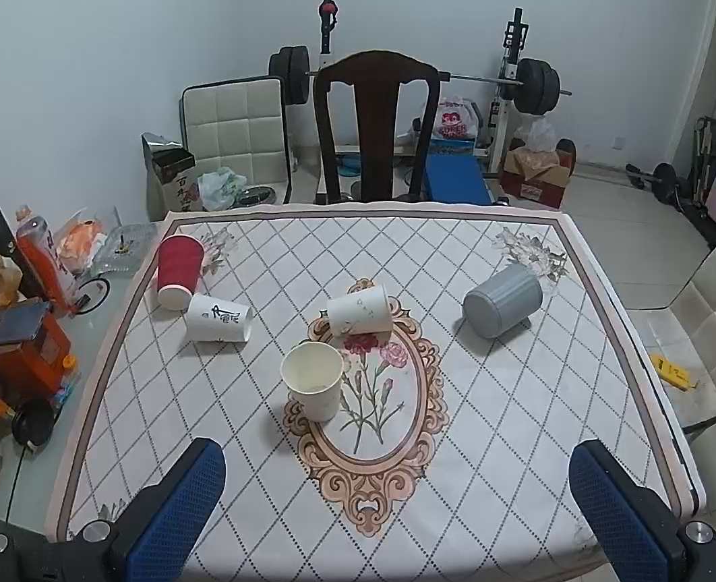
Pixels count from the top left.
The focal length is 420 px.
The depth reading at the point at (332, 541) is 41 centimetres.
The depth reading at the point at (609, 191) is 250 centimetres.
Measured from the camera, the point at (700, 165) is 221 centimetres away.
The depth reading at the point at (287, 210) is 87 centimetres.
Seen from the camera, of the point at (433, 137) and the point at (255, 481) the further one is the point at (433, 137).
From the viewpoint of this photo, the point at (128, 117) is 105 centimetres away.
